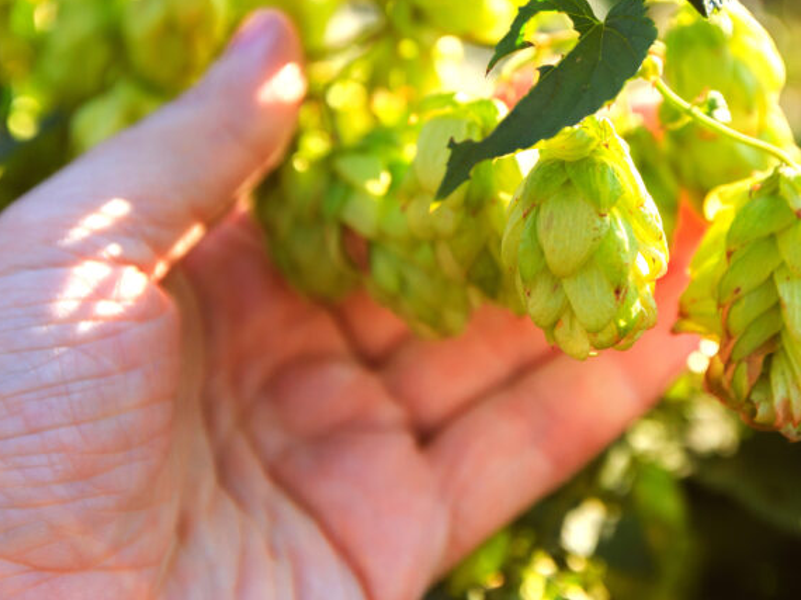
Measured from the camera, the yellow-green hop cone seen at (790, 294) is 0.211 m away.
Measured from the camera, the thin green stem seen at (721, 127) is 0.219 m away.
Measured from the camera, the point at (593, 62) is 0.205 m away.
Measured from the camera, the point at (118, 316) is 0.263 m away.
